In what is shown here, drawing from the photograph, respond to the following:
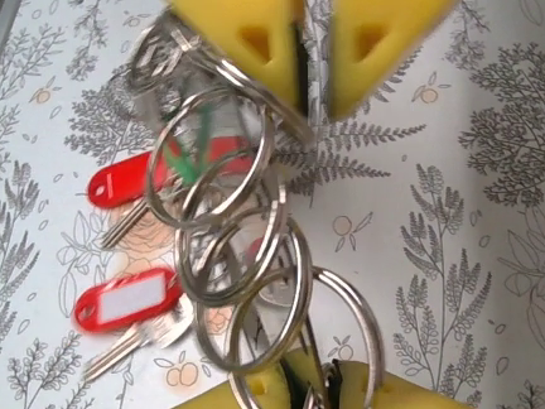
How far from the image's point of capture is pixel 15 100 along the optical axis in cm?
27.9

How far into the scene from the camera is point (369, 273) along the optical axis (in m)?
0.199

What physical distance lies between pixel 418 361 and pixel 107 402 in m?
0.126

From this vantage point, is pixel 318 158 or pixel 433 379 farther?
pixel 318 158

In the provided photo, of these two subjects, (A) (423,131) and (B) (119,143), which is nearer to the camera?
(A) (423,131)

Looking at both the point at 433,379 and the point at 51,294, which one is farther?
the point at 51,294

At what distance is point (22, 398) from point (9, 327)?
0.106ft

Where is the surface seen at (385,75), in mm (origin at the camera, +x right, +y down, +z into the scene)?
(18, -21, 78)

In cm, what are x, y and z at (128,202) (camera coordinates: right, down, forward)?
(-6.7, -0.1, 23.6)

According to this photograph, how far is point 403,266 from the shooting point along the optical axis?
7.74 inches

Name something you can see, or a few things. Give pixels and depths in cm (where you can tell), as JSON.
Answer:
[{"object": "keyring", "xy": [242, 268]}, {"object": "keys", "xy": [133, 303], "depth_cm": 21.4}]

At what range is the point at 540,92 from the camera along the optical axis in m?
0.209

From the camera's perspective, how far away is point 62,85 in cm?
27.5

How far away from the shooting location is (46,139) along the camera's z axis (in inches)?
10.37

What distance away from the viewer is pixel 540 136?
20.3 cm

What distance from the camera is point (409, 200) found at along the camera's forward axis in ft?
0.676

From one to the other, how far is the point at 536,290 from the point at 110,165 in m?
0.196

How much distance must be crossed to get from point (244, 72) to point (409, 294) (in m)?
0.138
